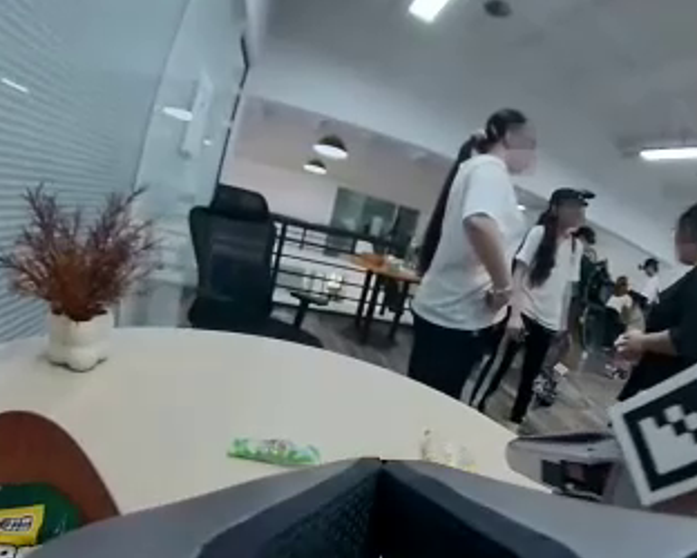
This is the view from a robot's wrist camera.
<question>What's the camera depth reading for the spot at (x=275, y=77)?</question>
<answer>Around 298.1 cm.</answer>
<question>Does the spot at (x=161, y=340) appear closer to the camera than the spot at (x=177, y=12) in this picture? Reply YES or NO.</question>
<answer>YES.</answer>
<question>Tell me the depth offset from the spot at (x=141, y=351) to the spot at (x=92, y=139).</question>
<answer>Around 28.6 cm.</answer>
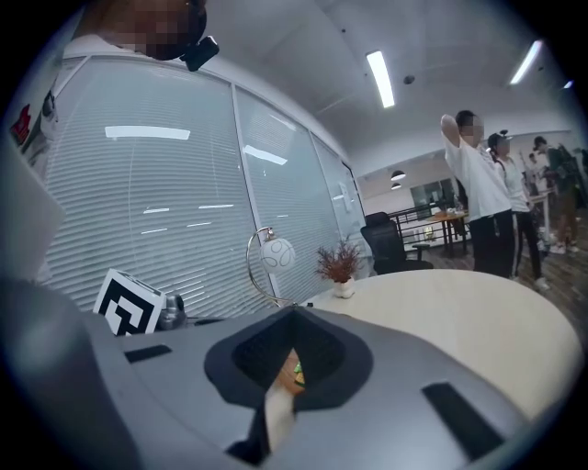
<question>What's the camera depth reading for the spot at (x=189, y=219)?</question>
<answer>Around 47.2 cm.</answer>
<question>Does the spot at (x=362, y=178) appear closer to the camera than the spot at (x=303, y=260) in this picture? Reply YES or NO.</question>
<answer>NO.</answer>
<question>Tell me the depth offset from the spot at (x=405, y=267) to the spot at (x=391, y=178).</question>
<answer>Around 155.0 cm.</answer>
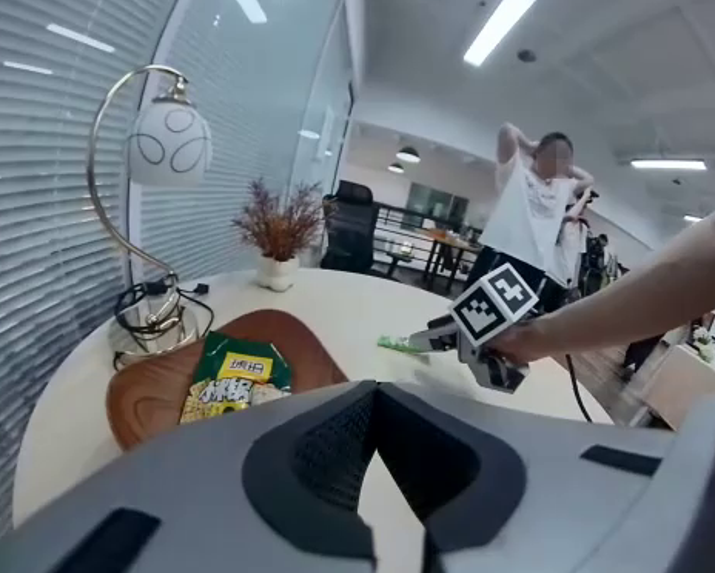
<question>What's the camera depth reading for the spot at (x=302, y=278)?</question>
<answer>Around 68.2 cm.</answer>
<question>Does the spot at (x=157, y=307) appear closer to the camera than the spot at (x=483, y=130) in this picture? Reply YES or NO.</question>
<answer>YES.</answer>
<question>Tell me the depth offset from the spot at (x=295, y=308) to the spot at (x=476, y=177).</question>
<answer>Around 275.0 cm.</answer>
